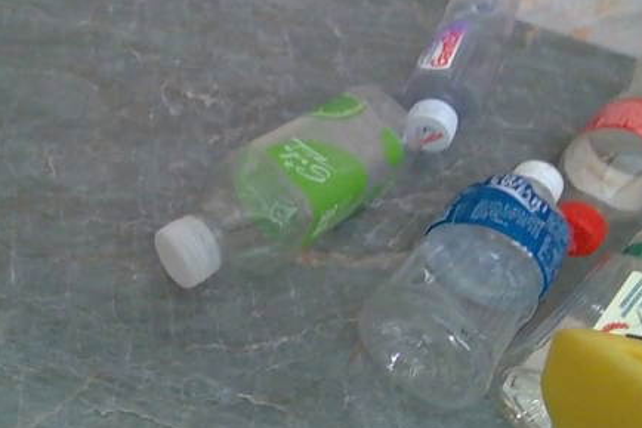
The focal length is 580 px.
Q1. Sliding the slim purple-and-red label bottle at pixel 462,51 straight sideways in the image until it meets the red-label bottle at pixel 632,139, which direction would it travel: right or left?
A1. right

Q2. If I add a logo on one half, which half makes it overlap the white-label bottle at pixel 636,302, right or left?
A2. right

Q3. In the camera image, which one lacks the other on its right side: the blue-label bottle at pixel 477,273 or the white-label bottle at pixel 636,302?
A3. the white-label bottle

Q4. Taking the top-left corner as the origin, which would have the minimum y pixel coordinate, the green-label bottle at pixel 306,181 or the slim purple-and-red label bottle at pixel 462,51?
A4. the slim purple-and-red label bottle

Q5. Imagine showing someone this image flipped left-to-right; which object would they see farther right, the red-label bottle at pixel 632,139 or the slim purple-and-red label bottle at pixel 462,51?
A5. the slim purple-and-red label bottle

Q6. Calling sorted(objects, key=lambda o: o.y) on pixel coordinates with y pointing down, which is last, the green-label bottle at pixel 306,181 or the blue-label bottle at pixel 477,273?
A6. the blue-label bottle

